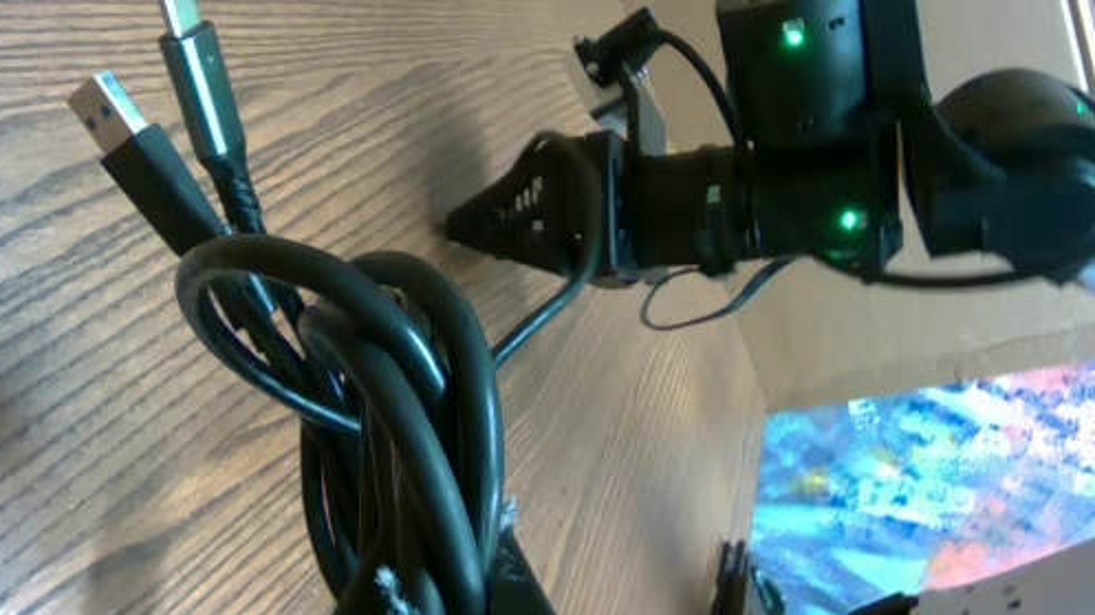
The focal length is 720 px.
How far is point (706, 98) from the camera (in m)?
0.921
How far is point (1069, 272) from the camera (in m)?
0.283
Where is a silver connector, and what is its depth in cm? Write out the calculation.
Pixel: (111, 109)
Edge pixels: (86, 84), (129, 140)
Size in the image = sqrt((129 - 86)^2 + (140 - 84)^2) = 71 px
True size: about 1.2 cm
Distance = focal length * true size / size in the image = 720 * 1.2 / 71 = 12.2 cm
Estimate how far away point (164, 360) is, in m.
0.229
